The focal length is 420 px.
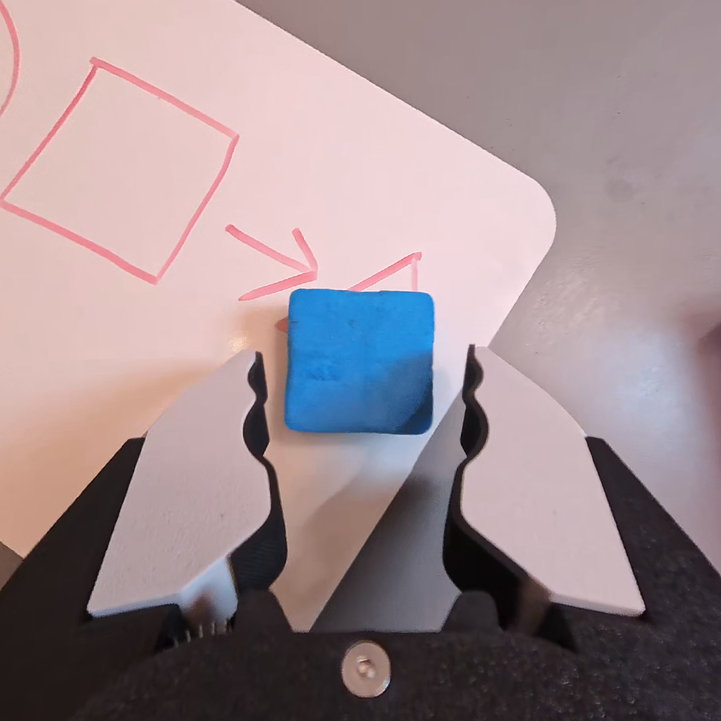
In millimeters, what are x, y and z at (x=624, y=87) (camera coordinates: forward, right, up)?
(176, 110, 112)

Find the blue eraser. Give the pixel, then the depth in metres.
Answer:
(358, 362), 0.140 metres

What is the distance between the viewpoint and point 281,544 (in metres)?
0.074

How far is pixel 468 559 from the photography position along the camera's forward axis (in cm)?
7.0

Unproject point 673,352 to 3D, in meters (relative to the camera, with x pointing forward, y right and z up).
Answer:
(0.161, 0.123, 0.002)

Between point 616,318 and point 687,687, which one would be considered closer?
point 687,687

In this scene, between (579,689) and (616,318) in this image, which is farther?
(616,318)

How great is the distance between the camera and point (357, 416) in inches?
5.47

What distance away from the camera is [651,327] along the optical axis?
163 mm

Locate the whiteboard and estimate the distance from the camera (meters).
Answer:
(139, 364), 0.165 meters

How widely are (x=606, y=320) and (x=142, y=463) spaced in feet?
0.545

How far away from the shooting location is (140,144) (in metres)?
0.177

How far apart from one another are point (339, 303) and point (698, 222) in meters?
0.150

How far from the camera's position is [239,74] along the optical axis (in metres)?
0.180

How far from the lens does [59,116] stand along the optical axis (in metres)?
0.180

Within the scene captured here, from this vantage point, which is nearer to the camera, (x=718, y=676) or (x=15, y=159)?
(x=718, y=676)

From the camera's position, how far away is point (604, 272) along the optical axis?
16.6cm

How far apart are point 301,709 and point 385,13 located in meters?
0.231

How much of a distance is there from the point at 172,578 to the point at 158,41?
0.701 feet
